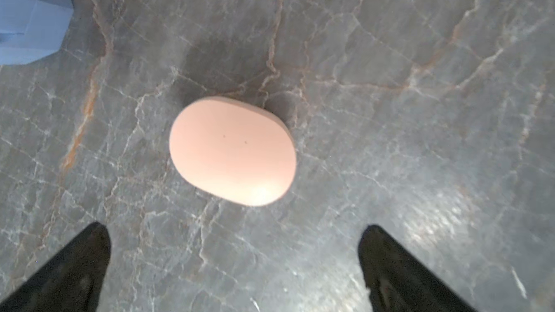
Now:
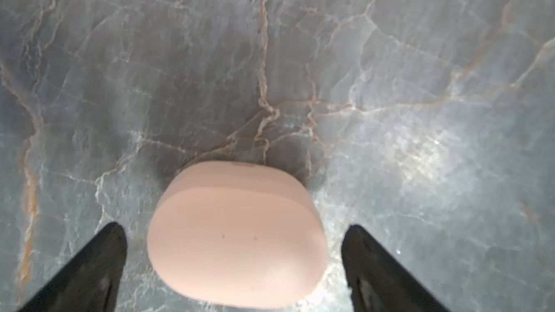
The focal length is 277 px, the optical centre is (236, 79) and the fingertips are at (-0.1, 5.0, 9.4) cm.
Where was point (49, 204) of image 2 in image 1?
[101, 110]
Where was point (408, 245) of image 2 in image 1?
[364, 202]
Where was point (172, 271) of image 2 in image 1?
[183, 158]
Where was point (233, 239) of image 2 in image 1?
[230, 142]
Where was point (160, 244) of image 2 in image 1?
[179, 136]
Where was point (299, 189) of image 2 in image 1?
[287, 130]
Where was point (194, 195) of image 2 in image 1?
[210, 104]
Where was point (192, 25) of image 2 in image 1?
out of view
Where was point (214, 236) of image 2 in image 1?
[217, 138]
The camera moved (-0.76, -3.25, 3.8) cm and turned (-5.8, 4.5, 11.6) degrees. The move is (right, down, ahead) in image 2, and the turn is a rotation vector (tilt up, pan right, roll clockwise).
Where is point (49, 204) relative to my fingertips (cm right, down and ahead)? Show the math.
Match in image 1: (101, 110)
Lens distortion: small
With the camera's turn undone = (101, 110) rotated by (5.8, -4.5, -11.6) degrees = (81, 112)
Disparity in y = 112 − 204 = -92 px
Pixels from centre = 112 − 79 = 33 px
Depth = (focal length × move down − pixels from centre × move ahead) / disparity = (277 × (-3.25) − 33 × 3.8) / (-92) = (-900.25 − 125.4) / (-92) = -1025.65 / (-92) = 11.1 cm
Right of the camera ≈ -7.5 cm
Down from the camera ≈ 4.7 cm
Offset = (right, down, depth) − fingertips = (-7.5, 4.7, 11.1) − (-0.1, 5.0, 9.4) = (-7.4, -0.3, 1.7) cm
Is that point where the fingertips would close? no
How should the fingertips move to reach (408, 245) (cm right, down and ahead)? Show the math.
Match in image 1: (364, 202)
Lens distortion: small
With the camera's turn undone = (364, 202) rotated by (5.8, -4.5, -11.6) degrees = (353, 143)
Disparity in y = 143 − 245 = -102 px
Pixels from centre = 143 − 79 = 64 px
Depth = (focal length × move down − pixels from centre × move ahead) / disparity = (277 × (-3.25) − 64 × 3.8) / (-102) = (-900.25 − 243.2) / (-102) = -1143.45 / (-102) = 11.2 cm
Right of the camera ≈ 7.0 cm
Down from the camera ≈ 6.3 cm
Offset = (right, down, depth) − fingertips = (7.0, 6.3, 11.2) − (-0.1, 5.0, 9.4) = (7.1, 1.3, 1.8) cm
Is that point where the fingertips would close? no
